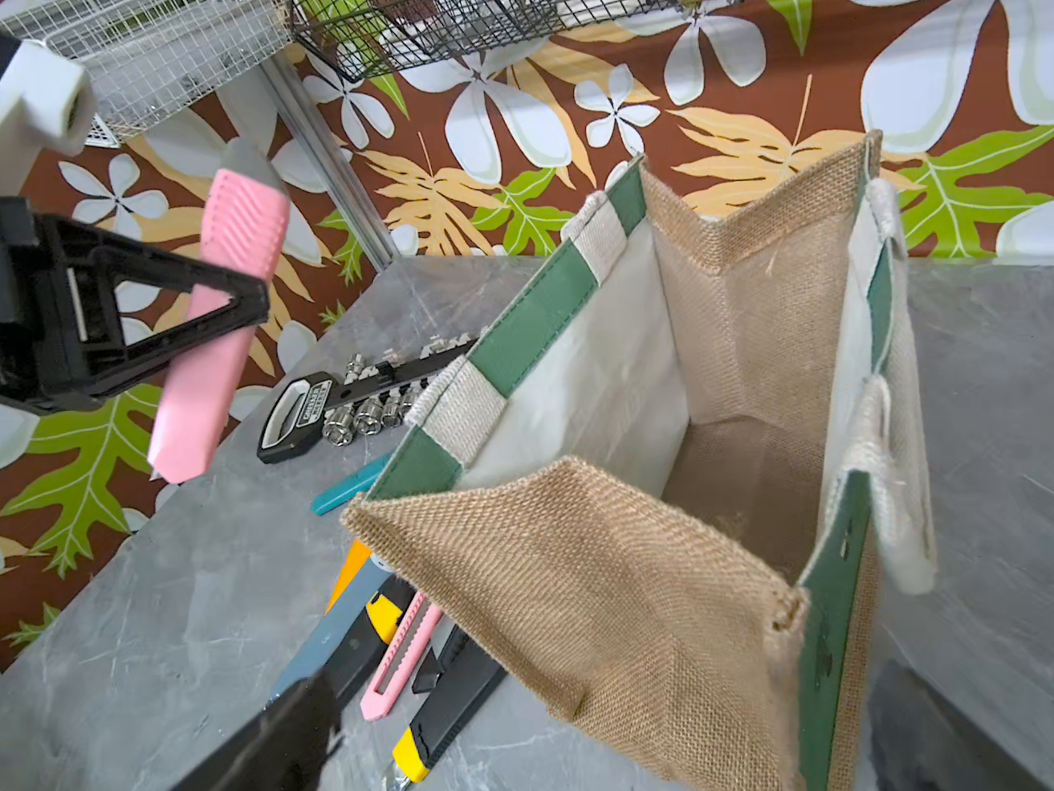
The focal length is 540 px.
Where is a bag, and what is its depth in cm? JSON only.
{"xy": [595, 486], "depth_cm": 18.8}
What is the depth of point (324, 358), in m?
0.757
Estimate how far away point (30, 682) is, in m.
0.523
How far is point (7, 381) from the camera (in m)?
0.192
